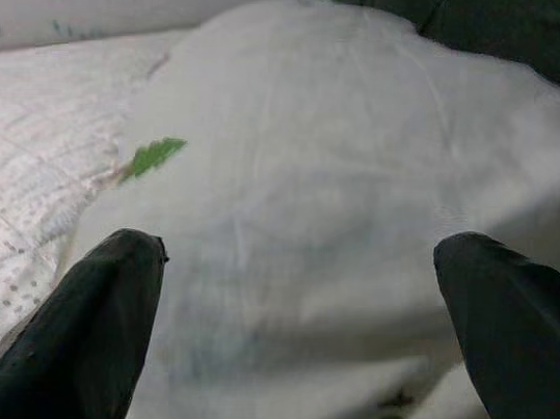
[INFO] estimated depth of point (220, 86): 0.315 m
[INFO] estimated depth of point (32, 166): 0.594 m
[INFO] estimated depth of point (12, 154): 0.640 m
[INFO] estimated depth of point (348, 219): 0.190 m
